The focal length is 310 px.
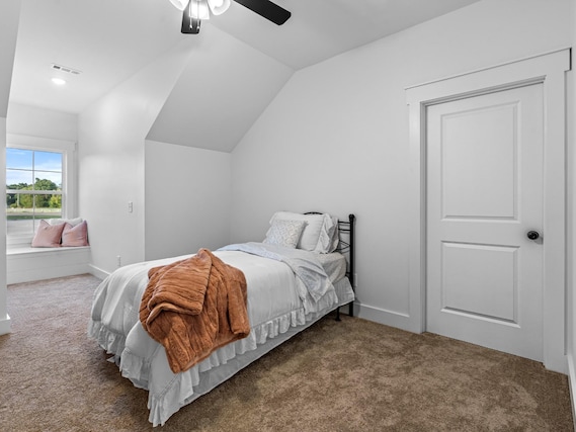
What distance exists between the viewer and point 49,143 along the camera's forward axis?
4754 mm

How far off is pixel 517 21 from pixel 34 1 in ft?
11.6

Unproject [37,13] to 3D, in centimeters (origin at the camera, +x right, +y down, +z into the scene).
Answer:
(-205, -165, 248)

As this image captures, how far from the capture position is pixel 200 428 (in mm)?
1493

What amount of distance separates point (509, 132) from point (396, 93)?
0.92 m

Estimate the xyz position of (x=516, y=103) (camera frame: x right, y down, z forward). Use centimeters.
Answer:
(163, -80, 228)

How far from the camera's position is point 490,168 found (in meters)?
2.40

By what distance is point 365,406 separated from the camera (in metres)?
1.70

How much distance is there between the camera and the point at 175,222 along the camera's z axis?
3697 millimetres

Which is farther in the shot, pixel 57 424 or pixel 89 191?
pixel 89 191

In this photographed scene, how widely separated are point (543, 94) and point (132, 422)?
3165mm

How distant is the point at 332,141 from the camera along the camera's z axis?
3178 millimetres

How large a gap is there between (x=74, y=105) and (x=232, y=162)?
104 inches

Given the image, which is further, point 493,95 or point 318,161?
point 318,161

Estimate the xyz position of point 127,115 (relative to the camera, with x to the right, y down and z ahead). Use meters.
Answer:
(-1.98, -1.23, 3.76)

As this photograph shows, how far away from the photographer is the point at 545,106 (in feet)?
7.01

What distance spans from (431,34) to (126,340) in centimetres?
311

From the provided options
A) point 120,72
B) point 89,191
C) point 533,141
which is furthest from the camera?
point 89,191

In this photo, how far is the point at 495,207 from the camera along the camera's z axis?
2384 millimetres

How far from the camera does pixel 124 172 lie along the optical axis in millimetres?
3809

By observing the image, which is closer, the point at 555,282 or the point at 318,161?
the point at 555,282

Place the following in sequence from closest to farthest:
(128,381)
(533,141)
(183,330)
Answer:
(183,330), (128,381), (533,141)

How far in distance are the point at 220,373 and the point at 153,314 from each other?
0.63 meters
